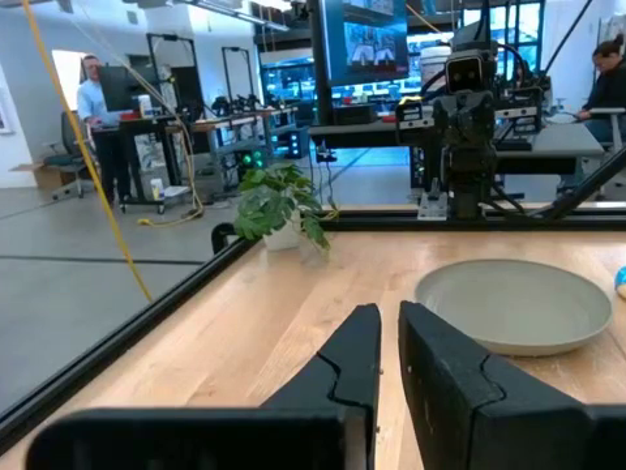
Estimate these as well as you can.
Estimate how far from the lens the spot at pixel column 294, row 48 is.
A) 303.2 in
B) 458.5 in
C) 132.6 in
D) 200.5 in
D
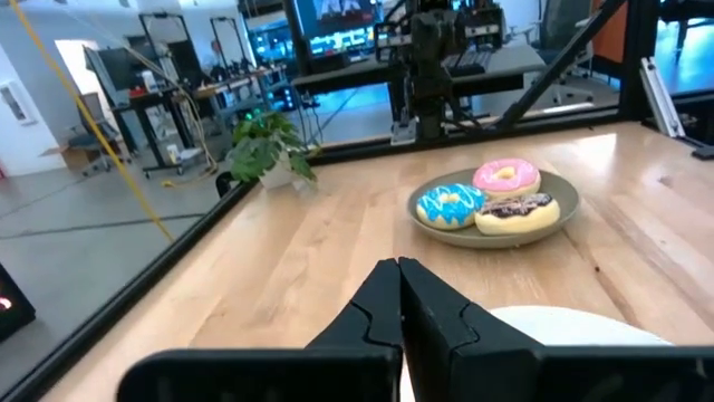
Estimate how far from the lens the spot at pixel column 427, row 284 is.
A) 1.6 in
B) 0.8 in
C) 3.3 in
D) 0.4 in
C
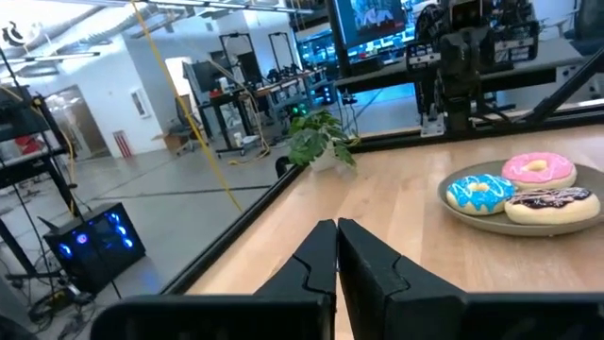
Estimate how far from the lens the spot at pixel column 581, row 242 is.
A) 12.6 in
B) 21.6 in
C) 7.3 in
A
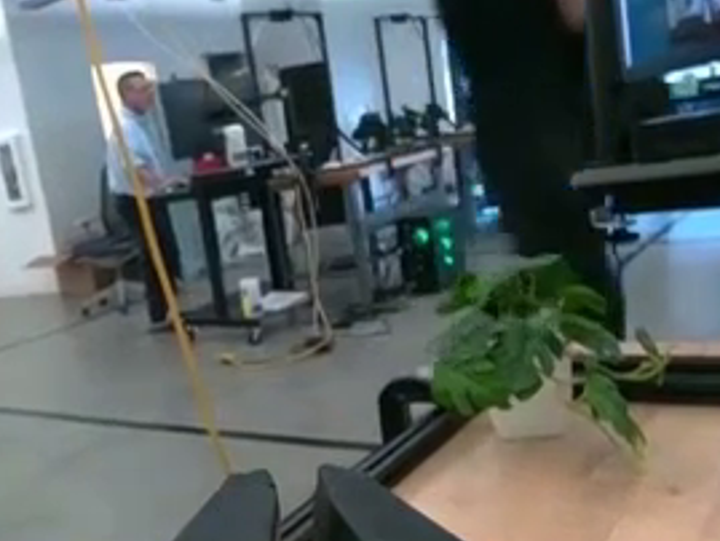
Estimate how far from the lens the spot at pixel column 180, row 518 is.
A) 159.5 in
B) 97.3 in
B
